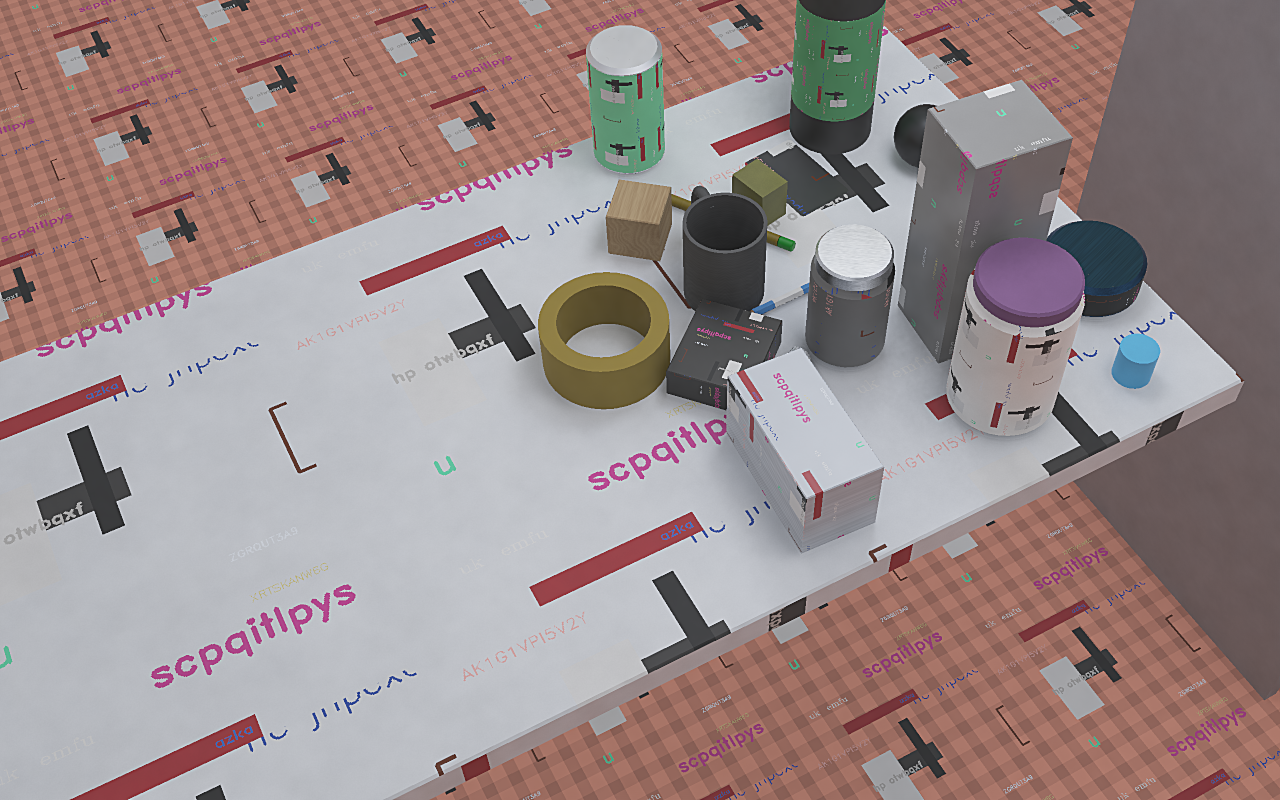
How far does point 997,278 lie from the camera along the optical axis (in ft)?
3.49

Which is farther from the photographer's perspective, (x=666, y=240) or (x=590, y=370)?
(x=666, y=240)

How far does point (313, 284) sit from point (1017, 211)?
0.59 metres

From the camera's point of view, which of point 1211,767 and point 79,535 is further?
point 1211,767

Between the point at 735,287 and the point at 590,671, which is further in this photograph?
the point at 735,287

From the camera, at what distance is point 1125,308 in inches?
48.24

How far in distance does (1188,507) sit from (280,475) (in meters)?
1.29

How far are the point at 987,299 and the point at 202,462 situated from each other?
0.62 m

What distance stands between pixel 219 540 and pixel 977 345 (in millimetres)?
588

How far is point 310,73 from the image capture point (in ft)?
9.30

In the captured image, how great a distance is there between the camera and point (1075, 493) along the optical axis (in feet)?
7.17

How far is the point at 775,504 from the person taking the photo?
1.11m

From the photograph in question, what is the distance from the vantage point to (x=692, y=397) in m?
1.18

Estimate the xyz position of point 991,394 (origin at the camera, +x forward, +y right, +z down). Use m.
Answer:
(1.116, 0.265, -0.004)

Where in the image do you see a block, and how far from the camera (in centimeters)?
(762,188), 127.8 centimeters

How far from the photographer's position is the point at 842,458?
1.06 metres

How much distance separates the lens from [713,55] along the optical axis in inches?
111.26

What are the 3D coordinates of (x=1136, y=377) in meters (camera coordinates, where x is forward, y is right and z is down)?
(1.169, 0.392, -0.018)
